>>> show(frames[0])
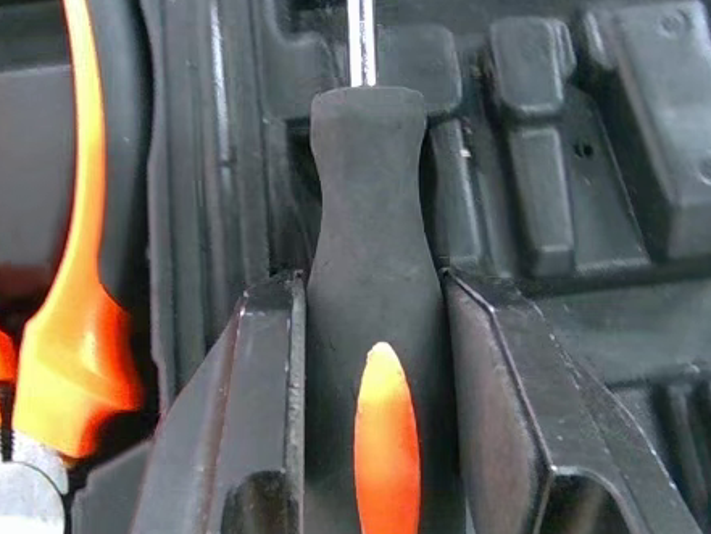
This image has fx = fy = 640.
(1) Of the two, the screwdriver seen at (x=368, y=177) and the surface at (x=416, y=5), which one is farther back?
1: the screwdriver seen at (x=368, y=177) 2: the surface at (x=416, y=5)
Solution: 2
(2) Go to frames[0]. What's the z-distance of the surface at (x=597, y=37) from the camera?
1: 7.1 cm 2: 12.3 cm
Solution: 2
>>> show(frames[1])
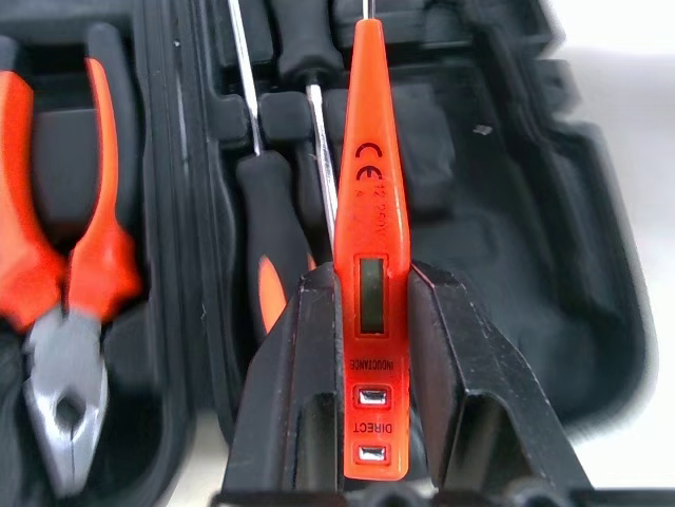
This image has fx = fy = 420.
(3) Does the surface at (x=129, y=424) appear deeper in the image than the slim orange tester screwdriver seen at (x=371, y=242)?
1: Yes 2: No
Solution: 1
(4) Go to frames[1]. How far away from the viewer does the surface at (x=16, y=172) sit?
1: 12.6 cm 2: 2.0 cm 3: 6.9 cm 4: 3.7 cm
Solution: 1
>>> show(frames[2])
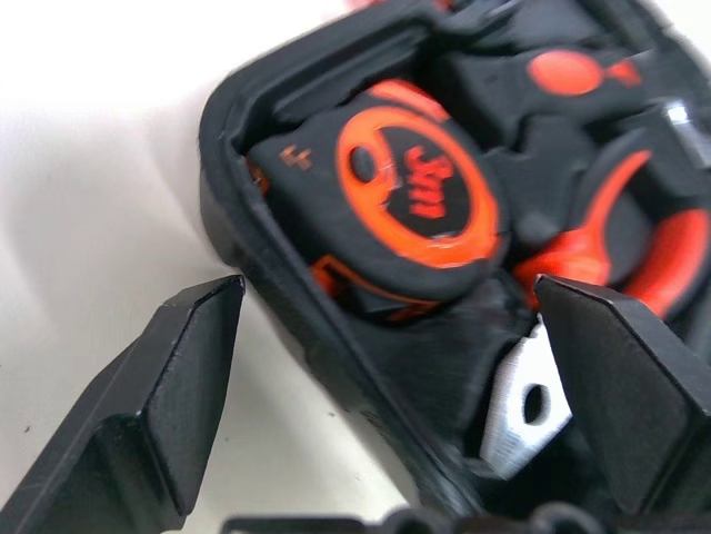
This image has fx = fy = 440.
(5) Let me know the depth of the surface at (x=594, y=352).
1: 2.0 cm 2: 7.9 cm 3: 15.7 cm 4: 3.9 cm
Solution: 2
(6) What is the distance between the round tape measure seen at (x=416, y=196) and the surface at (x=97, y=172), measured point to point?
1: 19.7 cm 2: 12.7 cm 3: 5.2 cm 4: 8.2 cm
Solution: 4
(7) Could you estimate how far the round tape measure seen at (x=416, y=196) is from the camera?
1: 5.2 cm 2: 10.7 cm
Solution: 2
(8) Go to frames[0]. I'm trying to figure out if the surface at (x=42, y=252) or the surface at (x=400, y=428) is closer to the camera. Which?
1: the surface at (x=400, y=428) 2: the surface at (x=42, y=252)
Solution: 1
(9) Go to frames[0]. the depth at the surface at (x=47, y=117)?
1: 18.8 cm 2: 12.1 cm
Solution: 2
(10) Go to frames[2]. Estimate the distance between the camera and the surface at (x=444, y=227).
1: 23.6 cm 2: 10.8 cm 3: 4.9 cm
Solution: 2
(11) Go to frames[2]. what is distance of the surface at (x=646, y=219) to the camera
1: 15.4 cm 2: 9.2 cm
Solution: 1
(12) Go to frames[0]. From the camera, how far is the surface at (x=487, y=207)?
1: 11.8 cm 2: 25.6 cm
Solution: 1
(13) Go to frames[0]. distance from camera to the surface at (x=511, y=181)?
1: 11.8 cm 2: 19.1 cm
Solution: 1
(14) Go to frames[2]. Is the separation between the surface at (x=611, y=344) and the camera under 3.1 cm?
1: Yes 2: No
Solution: 2
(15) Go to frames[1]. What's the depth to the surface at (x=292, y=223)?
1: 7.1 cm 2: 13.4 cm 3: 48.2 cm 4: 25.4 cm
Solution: 2
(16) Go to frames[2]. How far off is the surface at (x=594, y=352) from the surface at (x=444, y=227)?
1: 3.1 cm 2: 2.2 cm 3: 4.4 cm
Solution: 3
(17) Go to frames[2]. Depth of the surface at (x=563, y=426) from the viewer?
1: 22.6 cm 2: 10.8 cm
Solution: 2
